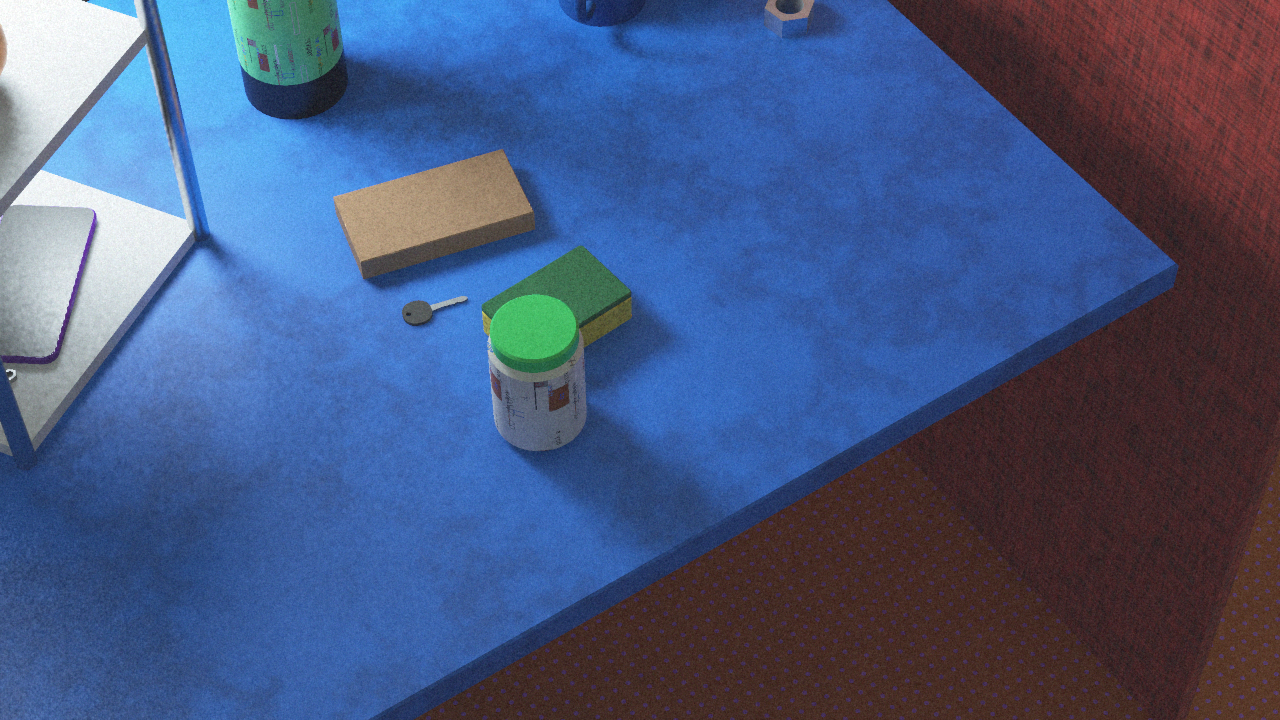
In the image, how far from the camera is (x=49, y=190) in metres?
1.865

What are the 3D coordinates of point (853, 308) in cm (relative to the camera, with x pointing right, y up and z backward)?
(16.7, 4.0, -179.5)

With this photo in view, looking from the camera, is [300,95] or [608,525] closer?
[608,525]

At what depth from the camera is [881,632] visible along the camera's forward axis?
2.688 meters

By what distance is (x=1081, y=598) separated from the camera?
2.630 m

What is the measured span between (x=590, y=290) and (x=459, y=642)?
31.1cm

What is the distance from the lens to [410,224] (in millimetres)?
1826

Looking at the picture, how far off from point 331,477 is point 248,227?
265 mm

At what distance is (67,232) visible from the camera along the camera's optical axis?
1825 mm

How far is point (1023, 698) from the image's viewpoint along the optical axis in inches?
103.58

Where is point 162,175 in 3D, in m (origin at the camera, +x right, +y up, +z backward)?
(-0.394, 0.152, -1.892)

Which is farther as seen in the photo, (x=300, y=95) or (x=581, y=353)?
(x=300, y=95)

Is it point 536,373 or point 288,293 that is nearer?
point 536,373

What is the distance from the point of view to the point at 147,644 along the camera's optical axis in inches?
63.27

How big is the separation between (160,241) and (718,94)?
18.97 inches

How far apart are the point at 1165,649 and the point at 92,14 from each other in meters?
1.408

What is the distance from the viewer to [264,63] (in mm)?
1885
